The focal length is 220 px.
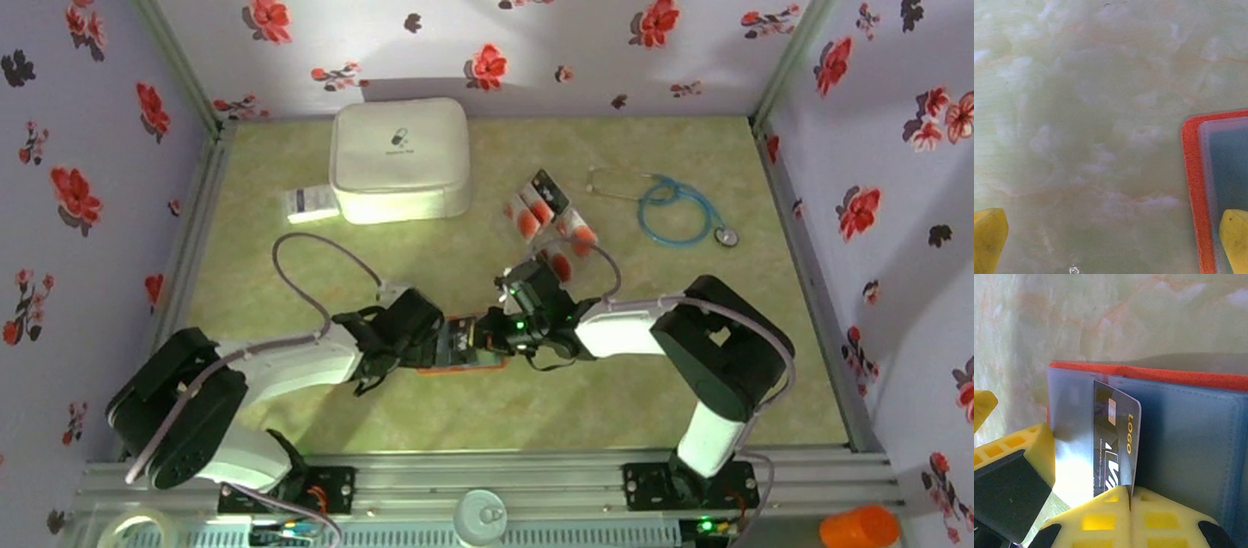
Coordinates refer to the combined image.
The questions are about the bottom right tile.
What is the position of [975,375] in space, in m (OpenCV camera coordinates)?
(-0.196, -0.052, 0.333)

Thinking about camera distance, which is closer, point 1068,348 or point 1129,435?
point 1129,435

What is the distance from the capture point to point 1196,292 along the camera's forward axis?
0.08m

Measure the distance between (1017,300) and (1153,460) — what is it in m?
0.18

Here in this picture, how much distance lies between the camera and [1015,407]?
0.23 metres

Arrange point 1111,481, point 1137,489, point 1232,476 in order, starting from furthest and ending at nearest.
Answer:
point 1111,481 > point 1137,489 > point 1232,476

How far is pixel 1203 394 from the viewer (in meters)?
0.07

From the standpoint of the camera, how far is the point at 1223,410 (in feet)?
0.21

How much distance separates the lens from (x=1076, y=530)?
0.203 ft

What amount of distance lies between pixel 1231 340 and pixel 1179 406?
27mm

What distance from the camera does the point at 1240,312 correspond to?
0.07 m

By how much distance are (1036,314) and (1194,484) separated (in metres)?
0.16

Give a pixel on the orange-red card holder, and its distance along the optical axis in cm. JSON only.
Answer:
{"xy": [1187, 439], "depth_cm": 7.6}

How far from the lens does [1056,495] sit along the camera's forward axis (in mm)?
182

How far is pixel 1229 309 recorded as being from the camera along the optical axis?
0.07 meters

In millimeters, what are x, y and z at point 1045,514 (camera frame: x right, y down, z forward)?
(-61, 97, 211)

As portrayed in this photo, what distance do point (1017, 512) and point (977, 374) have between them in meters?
0.26

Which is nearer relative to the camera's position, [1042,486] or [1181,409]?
[1181,409]
